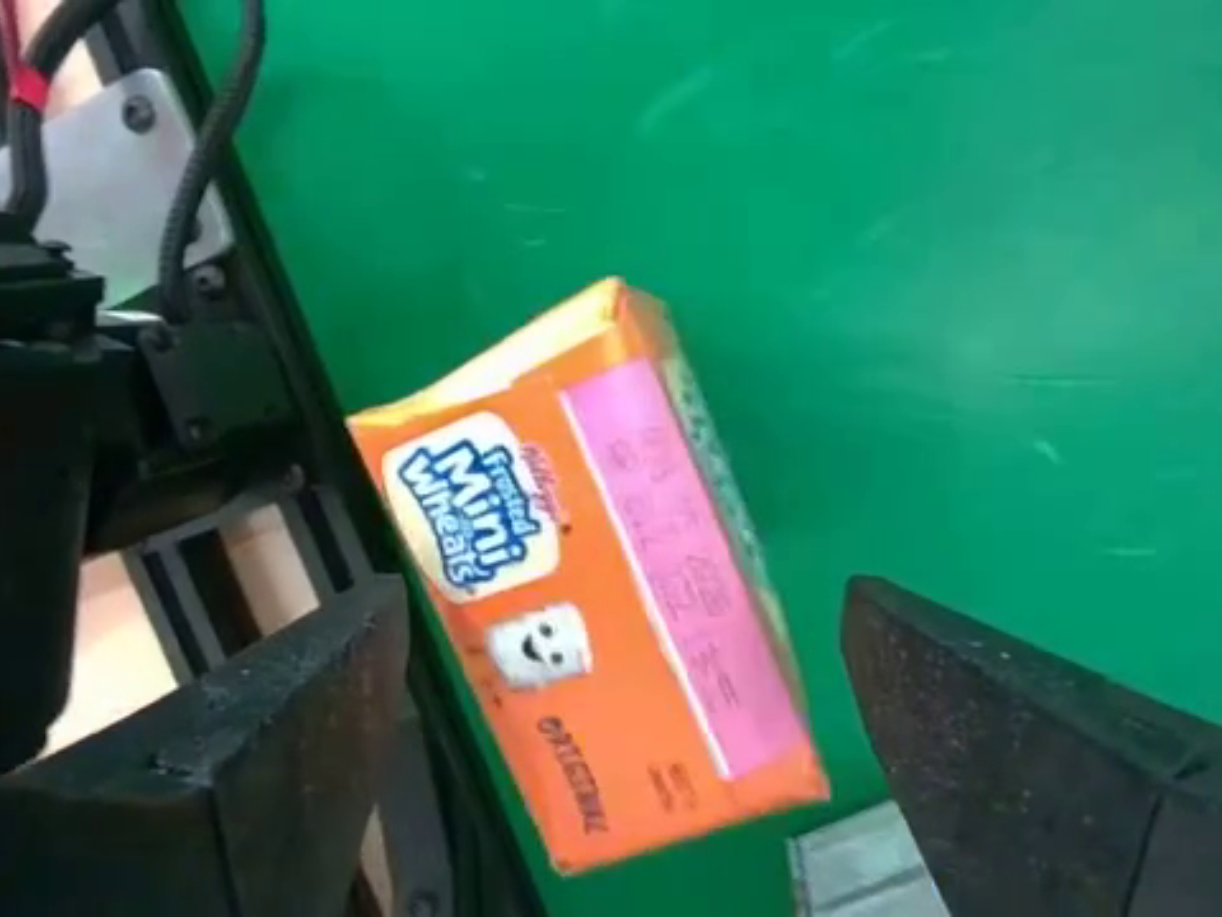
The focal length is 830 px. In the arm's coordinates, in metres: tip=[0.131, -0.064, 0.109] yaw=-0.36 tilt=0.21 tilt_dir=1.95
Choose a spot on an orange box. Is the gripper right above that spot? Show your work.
Orange box: pixel (548, 462)
Spot straight below the gripper: (628, 609)
Offset right in the picture ≈ -0.009 m
Offset up in the picture ≈ 0.022 m
Picture right, in the arm's axes = (cos(yaw), sin(yaw)) = (cos(-0.36), sin(-0.36)) = (0.936, -0.352)
Picture up, in the arm's axes = (-sin(yaw), cos(yaw)) = (0.352, 0.936)
Move = offset right * picture right + offset up * picture up = -0.009 * (0.936, -0.352) + 0.022 * (0.352, 0.936) = (-0.001, 0.024) m
New position = tip + move = (0.131, -0.064) + (-0.001, 0.024) = (0.130, -0.040) m
Distance to move = sqrt((-0.001)^2 + 0.024^2) = 0.024 m
Lined up (within 0.02 m)? 0.024 >= 0.02, so no
